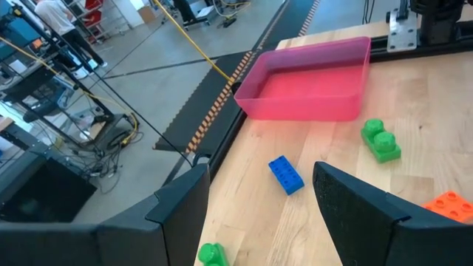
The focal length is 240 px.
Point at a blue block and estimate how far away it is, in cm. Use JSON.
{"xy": [285, 176], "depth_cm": 39.0}
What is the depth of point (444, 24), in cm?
42.2
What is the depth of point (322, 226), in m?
0.331
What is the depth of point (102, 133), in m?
2.597
